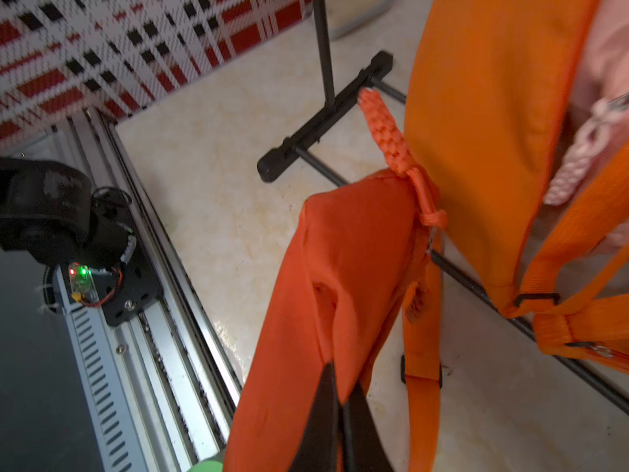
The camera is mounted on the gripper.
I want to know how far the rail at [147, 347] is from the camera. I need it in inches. 13.7
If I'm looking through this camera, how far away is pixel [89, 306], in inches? 14.6
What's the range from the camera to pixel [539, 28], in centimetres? 14.7
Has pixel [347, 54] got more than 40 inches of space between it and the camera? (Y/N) N
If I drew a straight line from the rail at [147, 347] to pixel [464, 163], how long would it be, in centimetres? 41.2
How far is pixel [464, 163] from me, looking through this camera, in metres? 0.232
